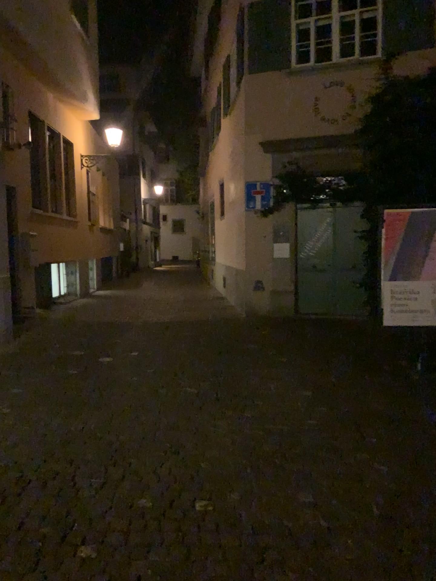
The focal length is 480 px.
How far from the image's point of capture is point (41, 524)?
8.66ft

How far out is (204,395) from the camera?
4840 mm

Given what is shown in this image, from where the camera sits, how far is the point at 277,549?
8.27 feet

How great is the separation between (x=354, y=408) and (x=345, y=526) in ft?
6.01

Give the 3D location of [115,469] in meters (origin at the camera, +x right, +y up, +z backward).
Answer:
(-0.68, -1.26, -3.27)

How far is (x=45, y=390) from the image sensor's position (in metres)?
4.82

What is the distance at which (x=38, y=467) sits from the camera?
3.26 meters

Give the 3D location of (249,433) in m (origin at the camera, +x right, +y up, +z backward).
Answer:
(0.27, -1.22, -3.94)

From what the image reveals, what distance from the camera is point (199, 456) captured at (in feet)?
11.6

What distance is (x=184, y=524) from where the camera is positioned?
8.84ft

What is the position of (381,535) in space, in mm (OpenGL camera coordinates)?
(901, -1379, -2650)

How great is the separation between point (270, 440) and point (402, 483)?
3.33 ft

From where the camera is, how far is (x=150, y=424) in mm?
4070

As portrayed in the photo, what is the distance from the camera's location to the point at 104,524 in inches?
105
